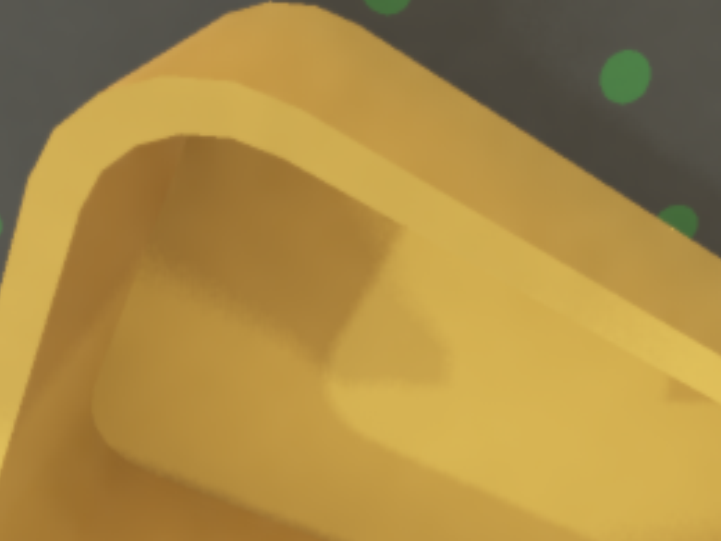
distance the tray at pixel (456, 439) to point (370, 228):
4.9 centimetres
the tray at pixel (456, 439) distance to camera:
14.6 centimetres
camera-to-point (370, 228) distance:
12.8 centimetres
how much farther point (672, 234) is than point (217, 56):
3.4 centimetres
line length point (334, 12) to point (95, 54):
3.7 centimetres
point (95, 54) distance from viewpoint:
12.5 centimetres
